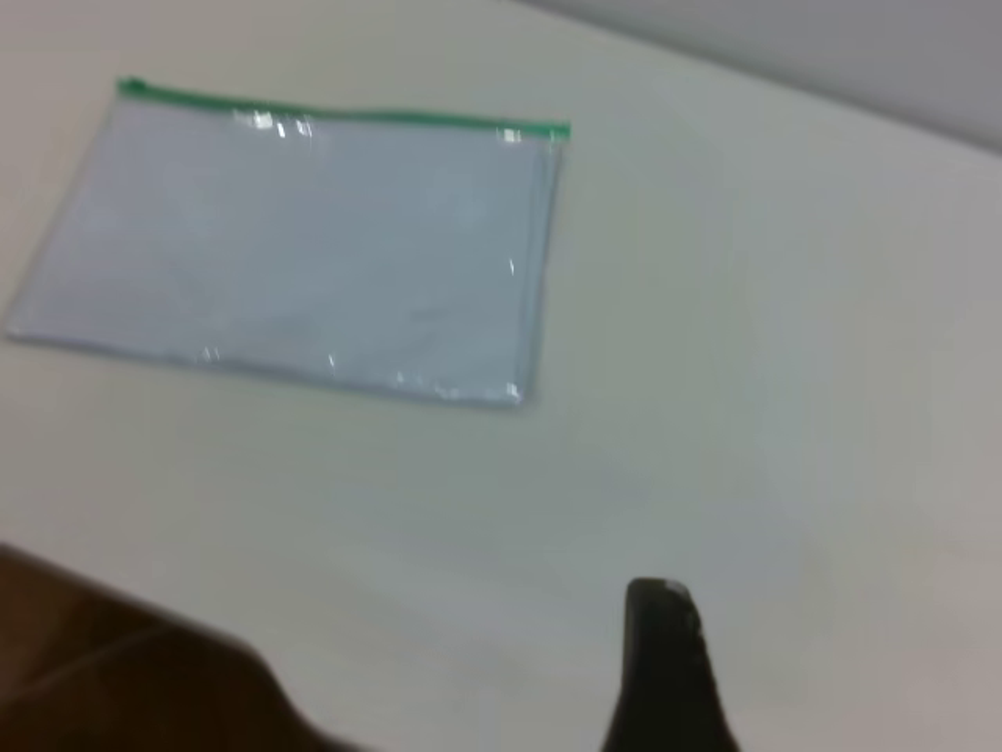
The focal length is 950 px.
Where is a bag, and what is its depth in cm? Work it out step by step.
Position in the image: (313, 235)
Opposite edges: (66, 203), (544, 268)
Span in the image = sqrt((544 - 66)**2 + (268 - 203)**2) = 482 px
Physical span ~ 30.5 cm
Depth = focal length * physical span / span in the image = 950 * 30.5 / 482 = 60.1 cm
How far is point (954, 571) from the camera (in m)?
0.53
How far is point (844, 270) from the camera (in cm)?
64.2
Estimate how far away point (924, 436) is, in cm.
57.6
